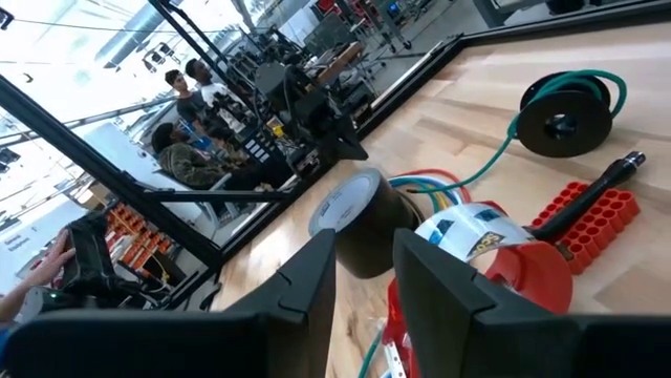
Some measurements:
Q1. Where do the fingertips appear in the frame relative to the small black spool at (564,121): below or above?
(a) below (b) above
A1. a

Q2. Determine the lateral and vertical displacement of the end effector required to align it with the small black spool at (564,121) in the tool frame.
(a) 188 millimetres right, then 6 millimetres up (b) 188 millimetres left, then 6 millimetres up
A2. a

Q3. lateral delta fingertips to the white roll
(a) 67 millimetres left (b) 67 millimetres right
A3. b

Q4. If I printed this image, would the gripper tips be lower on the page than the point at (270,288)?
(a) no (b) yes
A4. a

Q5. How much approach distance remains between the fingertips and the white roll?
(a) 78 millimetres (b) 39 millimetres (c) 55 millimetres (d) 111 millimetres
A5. a

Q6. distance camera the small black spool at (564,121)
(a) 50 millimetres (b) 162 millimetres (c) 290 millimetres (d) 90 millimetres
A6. c

